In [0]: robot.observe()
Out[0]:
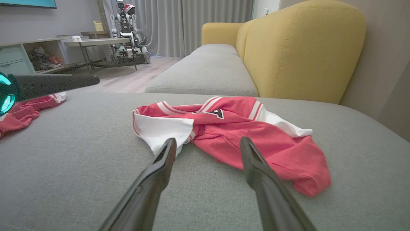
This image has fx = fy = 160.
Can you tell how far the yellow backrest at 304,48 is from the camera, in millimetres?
560 mm
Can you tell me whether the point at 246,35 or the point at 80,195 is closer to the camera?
the point at 80,195
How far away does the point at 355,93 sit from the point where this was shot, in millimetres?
574 mm
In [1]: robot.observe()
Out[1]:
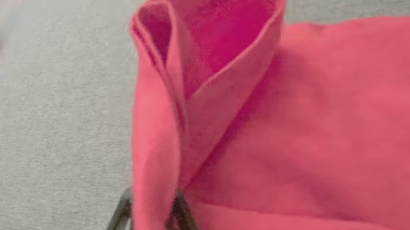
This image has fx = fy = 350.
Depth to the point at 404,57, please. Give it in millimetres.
149 mm
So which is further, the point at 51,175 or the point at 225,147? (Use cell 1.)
the point at 51,175
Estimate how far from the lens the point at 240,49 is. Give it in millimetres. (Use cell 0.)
1776 mm
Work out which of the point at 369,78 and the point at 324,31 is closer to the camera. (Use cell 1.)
the point at 369,78
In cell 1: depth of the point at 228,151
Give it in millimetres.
158 mm
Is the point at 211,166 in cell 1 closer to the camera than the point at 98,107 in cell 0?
yes
